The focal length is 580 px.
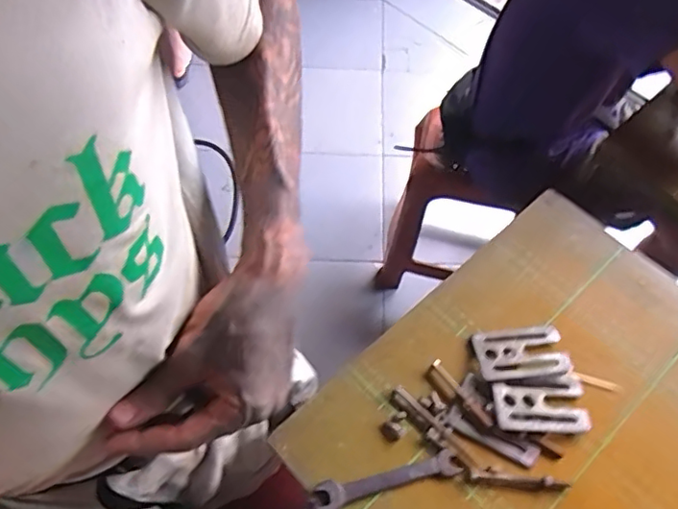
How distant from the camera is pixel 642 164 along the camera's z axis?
66.2cm

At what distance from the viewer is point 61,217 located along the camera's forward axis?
0.23m

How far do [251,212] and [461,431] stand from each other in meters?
0.27

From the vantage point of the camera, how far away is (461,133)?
3.934 feet

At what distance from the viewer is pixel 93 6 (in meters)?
0.20

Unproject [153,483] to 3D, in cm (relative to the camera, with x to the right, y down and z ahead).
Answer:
(-14.3, 17.6, 44.9)

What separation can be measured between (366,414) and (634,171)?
0.42 m

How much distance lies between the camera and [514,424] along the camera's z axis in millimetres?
495

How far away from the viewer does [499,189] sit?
118.5 centimetres

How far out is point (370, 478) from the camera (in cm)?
48.2

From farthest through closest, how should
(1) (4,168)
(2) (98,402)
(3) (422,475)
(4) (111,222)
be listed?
(3) (422,475) → (2) (98,402) → (4) (111,222) → (1) (4,168)

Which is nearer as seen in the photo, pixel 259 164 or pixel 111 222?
pixel 111 222

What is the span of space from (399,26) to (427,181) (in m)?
0.95

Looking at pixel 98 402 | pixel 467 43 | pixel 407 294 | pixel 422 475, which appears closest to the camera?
pixel 98 402

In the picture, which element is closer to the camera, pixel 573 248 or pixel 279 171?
pixel 279 171

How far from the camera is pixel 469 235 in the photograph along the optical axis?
5.295 ft

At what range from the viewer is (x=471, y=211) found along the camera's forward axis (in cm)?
158.2

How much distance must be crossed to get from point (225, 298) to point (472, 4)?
6.671 ft

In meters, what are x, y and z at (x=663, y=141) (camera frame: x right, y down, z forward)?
(0.371, -0.129, 0.667)

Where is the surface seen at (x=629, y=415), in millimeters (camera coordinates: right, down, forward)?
(254, 141, 511)

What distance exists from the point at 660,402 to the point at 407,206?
939mm

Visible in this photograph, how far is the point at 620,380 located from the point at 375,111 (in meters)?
1.50

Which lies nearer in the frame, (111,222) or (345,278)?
(111,222)
